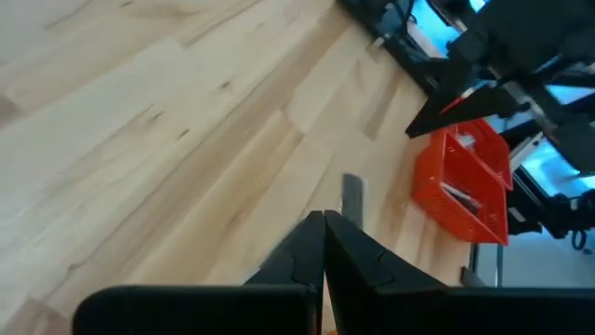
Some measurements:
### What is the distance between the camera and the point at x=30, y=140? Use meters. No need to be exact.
0.21

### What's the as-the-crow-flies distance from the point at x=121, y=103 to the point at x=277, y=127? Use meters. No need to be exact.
0.15

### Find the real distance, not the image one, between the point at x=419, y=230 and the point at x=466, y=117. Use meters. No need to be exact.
0.22

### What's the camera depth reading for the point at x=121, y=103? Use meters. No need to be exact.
0.25

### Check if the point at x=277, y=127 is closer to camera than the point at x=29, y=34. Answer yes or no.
no

